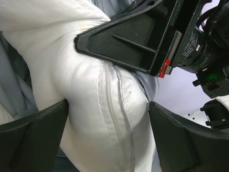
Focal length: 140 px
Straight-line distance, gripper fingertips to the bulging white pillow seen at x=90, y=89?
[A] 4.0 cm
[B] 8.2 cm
[A] 4.0 cm
